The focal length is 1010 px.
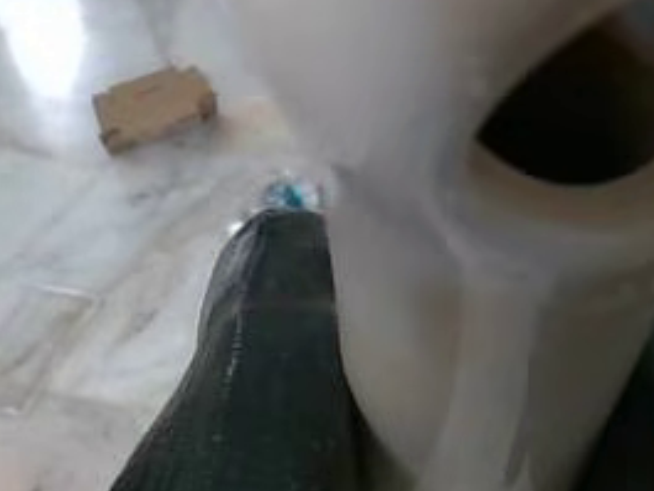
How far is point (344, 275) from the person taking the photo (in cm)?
6.5

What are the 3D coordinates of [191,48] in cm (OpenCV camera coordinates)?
(-20.0, -29.2, 149.2)

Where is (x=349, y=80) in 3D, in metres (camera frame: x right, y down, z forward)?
(0.001, -0.010, 0.061)

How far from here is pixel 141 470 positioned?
68 millimetres

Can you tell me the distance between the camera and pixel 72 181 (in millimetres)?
1309

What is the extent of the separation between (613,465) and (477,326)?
1.9 centimetres

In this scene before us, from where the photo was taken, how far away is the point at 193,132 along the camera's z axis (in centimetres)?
134.6

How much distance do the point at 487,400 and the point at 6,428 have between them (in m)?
1.047

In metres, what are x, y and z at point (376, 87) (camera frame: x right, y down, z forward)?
(0.003, -0.010, 0.060)

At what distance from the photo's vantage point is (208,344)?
0.077 metres

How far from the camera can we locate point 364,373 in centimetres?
7.0

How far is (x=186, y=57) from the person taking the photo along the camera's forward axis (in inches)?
58.16

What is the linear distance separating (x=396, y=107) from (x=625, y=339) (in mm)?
21

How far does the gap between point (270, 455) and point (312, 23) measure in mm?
27

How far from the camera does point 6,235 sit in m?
1.253

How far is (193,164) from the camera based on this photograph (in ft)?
4.260
